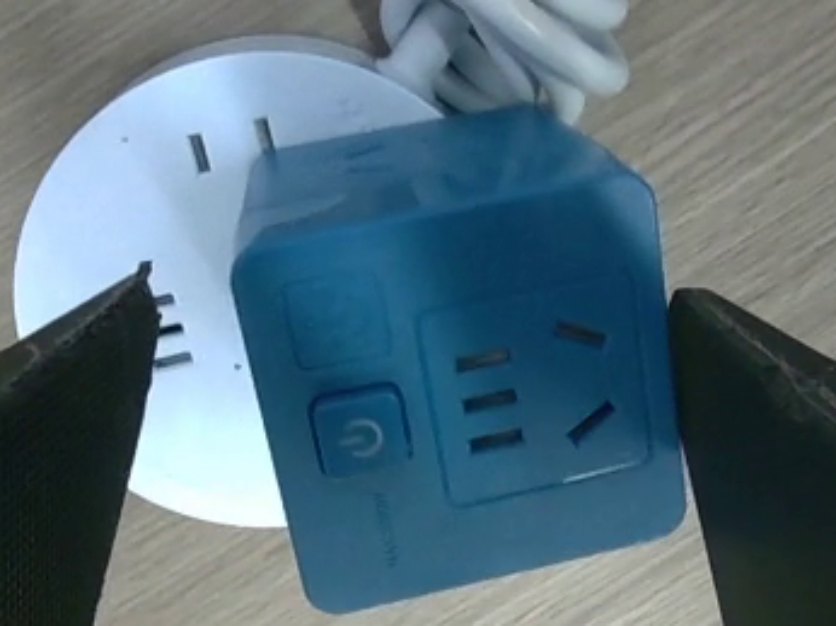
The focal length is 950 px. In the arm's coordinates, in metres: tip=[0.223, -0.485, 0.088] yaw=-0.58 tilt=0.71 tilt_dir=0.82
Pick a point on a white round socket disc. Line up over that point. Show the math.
White round socket disc: pixel (143, 184)
Where the gripper would land: (418, 305)
Gap right in the image ≈ -0.047 m
Gap up in the image ≈ 0.012 m
Image right, in the arm's axes = (cos(yaw), sin(yaw)) = (cos(-0.58), sin(-0.58)) = (0.836, -0.548)
Image up, in the arm's axes = (-sin(yaw), cos(yaw)) = (0.548, 0.836)
Move = gap right · image right + gap up · image up = -0.047 · (0.836, -0.548) + 0.012 · (0.548, 0.836) = (-0.033, 0.036) m
Goal = tip + move = (0.223, -0.485) + (-0.033, 0.036) = (0.190, -0.449) m
Distance to move = √((-0.033)² + 0.036²) = 0.049 m
Already lined up (within 0.02 m)? 0.049 ≥ 0.02, so no
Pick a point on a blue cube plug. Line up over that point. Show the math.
Blue cube plug: pixel (450, 279)
Where the gripper would land: (418, 305)
Gap right in the image ≈ 0.001 m
Gap up in the image ≈ 0.009 m
Image right, in the arm's axes = (cos(yaw), sin(yaw)) = (cos(-0.58), sin(-0.58)) = (0.836, -0.548)
Image up, in the arm's axes = (-sin(yaw), cos(yaw)) = (0.548, 0.836)
Move = gap right · image right + gap up · image up = 0.001 · (0.836, -0.548) + 0.009 · (0.548, 0.836) = (0.006, 0.007) m
Goal = tip + move = (0.223, -0.485) + (0.006, 0.007) = (0.229, -0.478) m
Distance to move = √(0.006² + 0.007²) = 0.009 m
Already lined up (within 0.02 m)? 0.009 < 0.02, so yes
